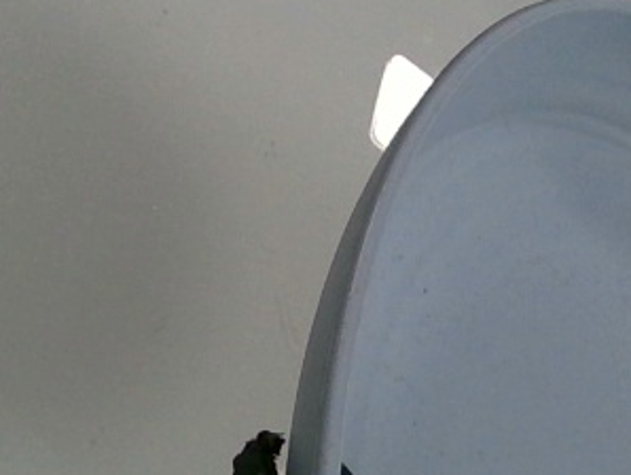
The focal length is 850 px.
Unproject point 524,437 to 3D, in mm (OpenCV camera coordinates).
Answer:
(35, 34, 148)

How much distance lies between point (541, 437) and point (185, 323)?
246mm

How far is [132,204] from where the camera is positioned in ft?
1.24

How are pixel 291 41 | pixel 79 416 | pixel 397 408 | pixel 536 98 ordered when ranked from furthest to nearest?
pixel 291 41
pixel 79 416
pixel 536 98
pixel 397 408

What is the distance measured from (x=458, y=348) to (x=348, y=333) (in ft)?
0.18

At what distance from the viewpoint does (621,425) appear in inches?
6.63

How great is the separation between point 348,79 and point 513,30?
14.85 inches

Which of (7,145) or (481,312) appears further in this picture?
(7,145)

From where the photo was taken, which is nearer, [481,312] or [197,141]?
[481,312]

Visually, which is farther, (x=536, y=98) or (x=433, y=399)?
(x=536, y=98)

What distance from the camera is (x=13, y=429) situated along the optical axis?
311 millimetres

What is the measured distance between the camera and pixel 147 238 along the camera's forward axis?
1.235ft

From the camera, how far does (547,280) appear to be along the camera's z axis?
0.17m

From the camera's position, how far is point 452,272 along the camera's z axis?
14.6 cm

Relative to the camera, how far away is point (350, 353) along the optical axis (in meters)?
0.09

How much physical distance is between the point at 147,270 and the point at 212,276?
3.6cm

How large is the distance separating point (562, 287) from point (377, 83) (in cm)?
37.1

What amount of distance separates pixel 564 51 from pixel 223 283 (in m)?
0.26

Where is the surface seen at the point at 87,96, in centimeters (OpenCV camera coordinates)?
(-10.4, -6.5, 37.9)

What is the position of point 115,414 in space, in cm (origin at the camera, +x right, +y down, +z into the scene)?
(-8.3, 7.3, 34.1)

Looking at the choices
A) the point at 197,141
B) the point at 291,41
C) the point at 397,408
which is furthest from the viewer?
the point at 291,41

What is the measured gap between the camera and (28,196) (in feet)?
1.12

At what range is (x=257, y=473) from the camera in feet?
0.29
